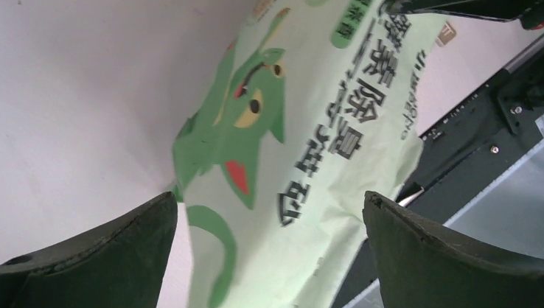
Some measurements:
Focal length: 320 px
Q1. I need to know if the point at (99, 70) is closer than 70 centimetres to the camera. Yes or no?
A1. Yes.

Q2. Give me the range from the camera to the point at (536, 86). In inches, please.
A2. About 15.3 inches.

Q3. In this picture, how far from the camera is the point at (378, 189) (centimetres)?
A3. About 21.0 centimetres.

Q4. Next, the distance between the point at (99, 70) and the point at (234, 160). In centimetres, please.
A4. About 19.2 centimetres.

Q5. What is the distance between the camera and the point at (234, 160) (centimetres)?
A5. About 19.0 centimetres.

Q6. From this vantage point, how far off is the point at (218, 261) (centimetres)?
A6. About 17.8 centimetres.

